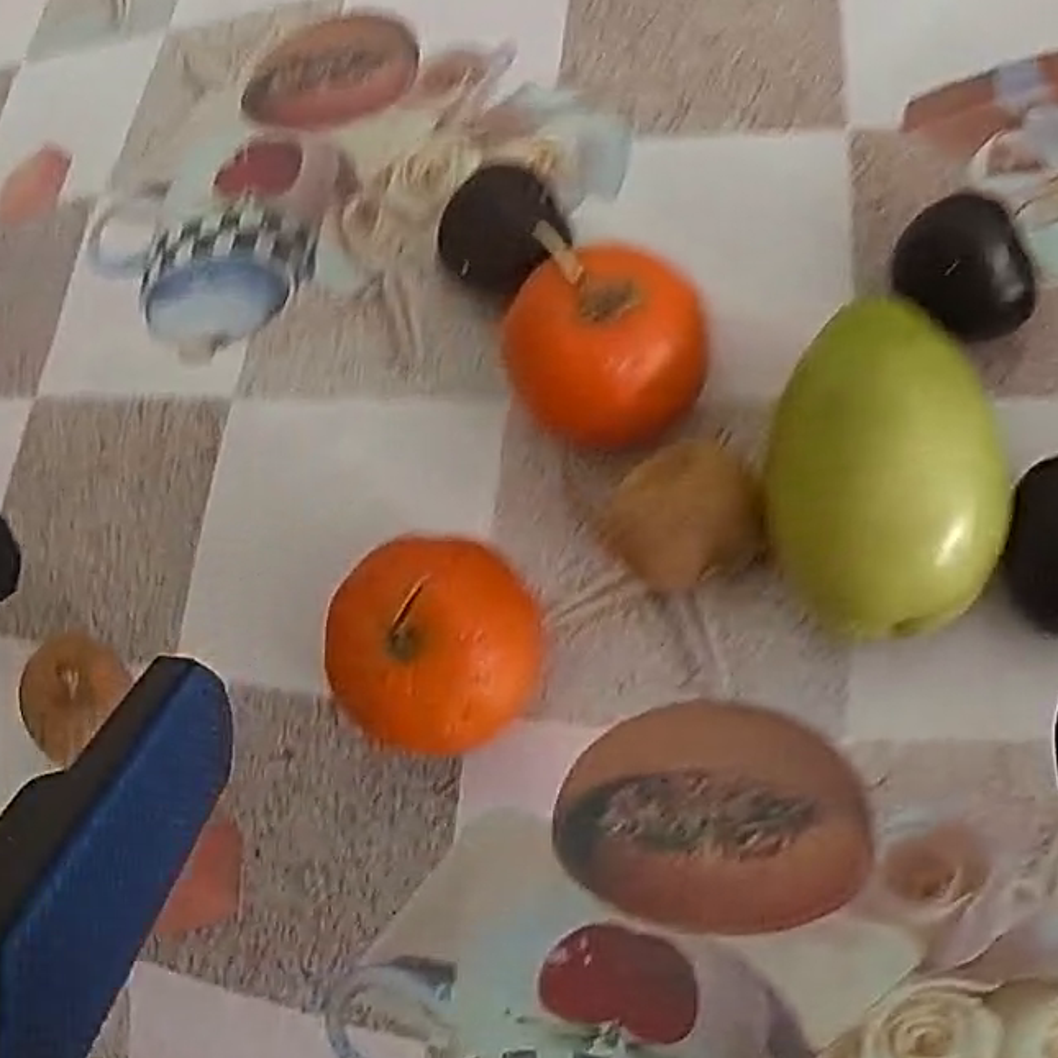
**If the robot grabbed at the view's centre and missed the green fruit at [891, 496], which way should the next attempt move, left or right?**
Right

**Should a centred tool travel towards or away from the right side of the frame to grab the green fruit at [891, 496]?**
Towards

